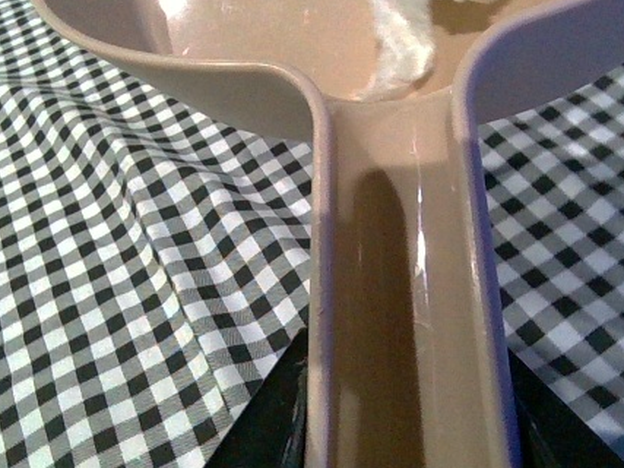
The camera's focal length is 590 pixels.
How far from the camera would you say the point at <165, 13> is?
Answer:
Close to 0.201 m.
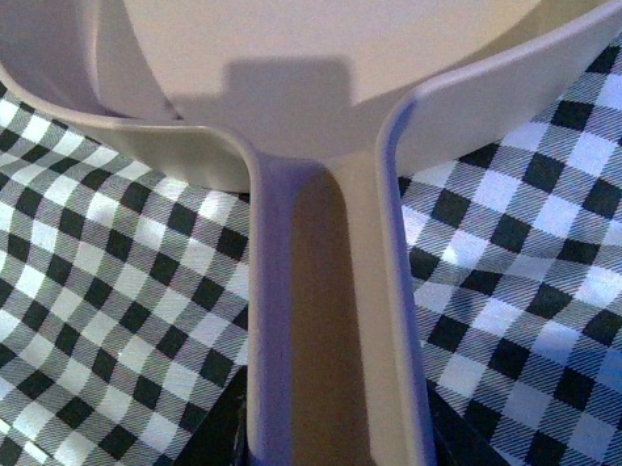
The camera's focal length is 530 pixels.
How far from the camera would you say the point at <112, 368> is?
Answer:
Close to 0.179 m.
